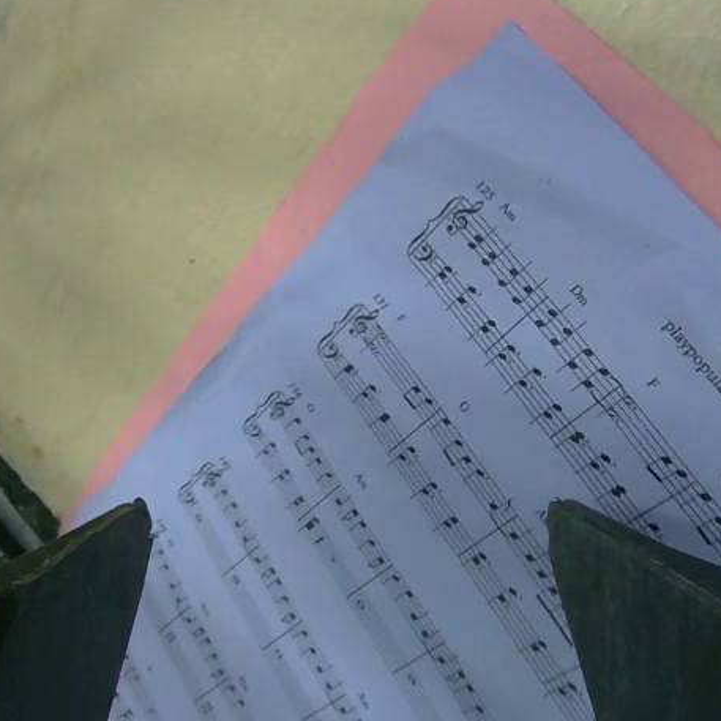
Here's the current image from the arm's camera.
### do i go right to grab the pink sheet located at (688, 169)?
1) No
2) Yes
2

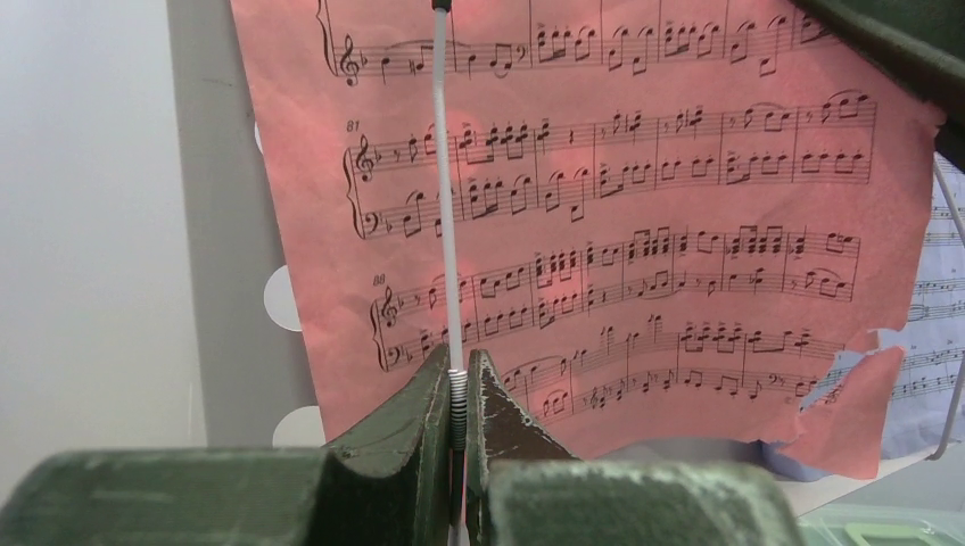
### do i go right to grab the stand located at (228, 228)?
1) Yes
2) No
2

